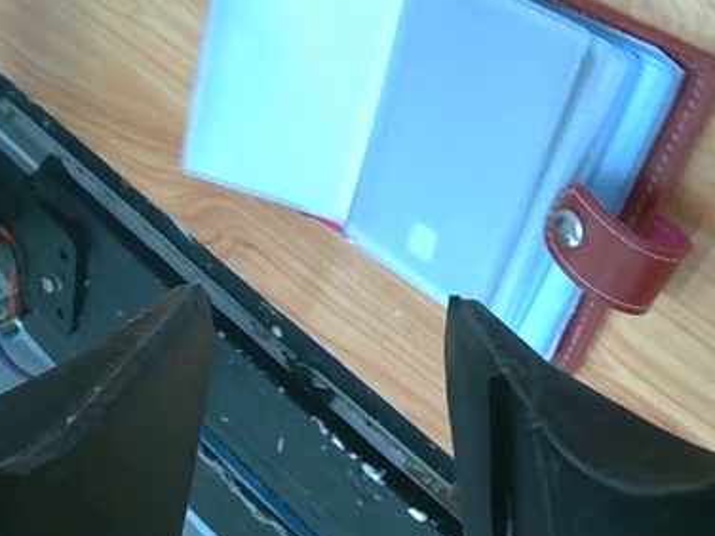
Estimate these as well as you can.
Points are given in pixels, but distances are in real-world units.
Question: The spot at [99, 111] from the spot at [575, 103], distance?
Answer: 23 cm

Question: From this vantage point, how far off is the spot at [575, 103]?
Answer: 20 cm

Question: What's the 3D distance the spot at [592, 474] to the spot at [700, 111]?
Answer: 15 cm

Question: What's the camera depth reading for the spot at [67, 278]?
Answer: 41 cm

